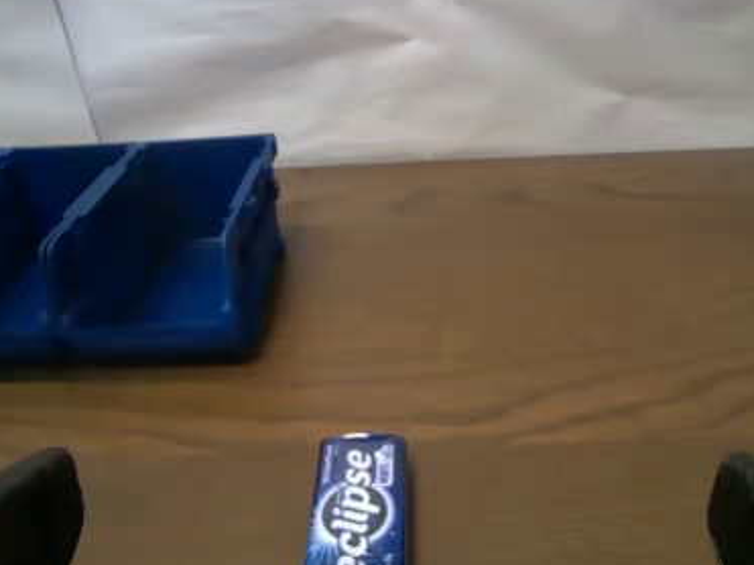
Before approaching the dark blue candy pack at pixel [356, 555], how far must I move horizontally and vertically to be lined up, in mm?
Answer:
18 left, 141 down
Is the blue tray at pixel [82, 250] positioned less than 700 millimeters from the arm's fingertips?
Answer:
yep
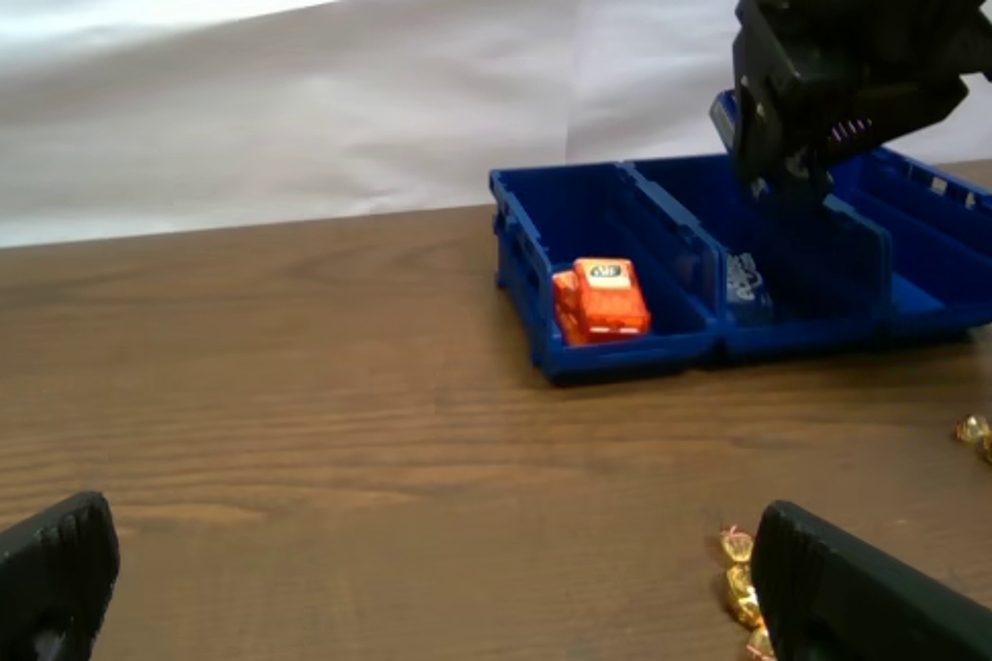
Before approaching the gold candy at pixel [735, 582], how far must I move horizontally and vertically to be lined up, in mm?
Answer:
122 right, 152 down
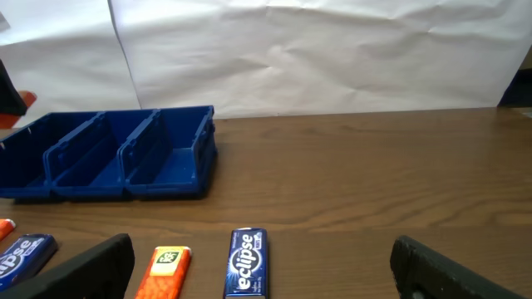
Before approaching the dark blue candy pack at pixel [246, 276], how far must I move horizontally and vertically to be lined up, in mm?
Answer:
18 left, 141 down
